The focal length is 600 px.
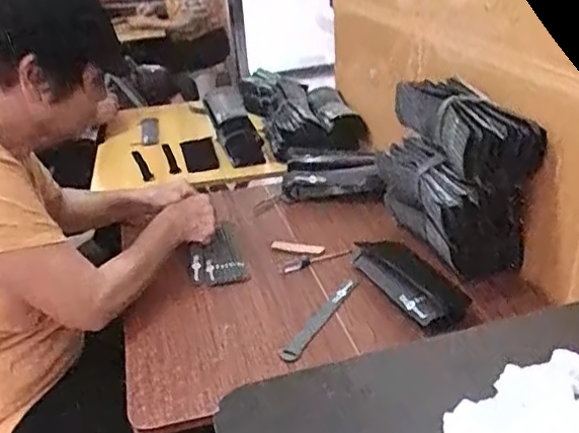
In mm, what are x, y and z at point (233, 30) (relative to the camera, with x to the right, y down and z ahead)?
(-265, -875, 2814)

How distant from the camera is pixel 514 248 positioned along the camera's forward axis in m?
0.84

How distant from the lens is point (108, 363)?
86.6 cm

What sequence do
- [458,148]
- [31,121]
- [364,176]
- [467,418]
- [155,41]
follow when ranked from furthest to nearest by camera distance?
[155,41], [364,176], [31,121], [458,148], [467,418]

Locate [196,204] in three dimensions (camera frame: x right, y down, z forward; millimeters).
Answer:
(-151, -19, 976)

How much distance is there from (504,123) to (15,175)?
627mm

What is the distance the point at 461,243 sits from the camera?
0.81 m

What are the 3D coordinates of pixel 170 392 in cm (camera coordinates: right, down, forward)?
(-14.1, 20.9, 71.0)

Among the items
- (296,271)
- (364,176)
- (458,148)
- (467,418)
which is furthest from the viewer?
(364,176)

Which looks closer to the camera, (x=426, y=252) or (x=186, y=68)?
(x=426, y=252)

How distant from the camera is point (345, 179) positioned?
3.661ft

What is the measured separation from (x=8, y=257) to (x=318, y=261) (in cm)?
44.8

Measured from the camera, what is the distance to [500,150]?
0.76 meters

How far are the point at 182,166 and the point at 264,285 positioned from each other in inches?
21.30

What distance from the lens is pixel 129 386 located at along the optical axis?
29.27 inches

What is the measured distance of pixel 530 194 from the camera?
803 millimetres

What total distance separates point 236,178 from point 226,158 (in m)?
0.05

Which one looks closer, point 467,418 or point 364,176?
point 467,418

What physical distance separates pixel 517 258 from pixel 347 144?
603 mm

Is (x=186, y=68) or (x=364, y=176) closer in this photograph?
(x=364, y=176)

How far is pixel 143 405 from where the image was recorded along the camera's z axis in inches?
27.70

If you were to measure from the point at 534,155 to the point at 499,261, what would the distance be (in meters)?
0.16

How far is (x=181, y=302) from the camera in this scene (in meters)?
0.88
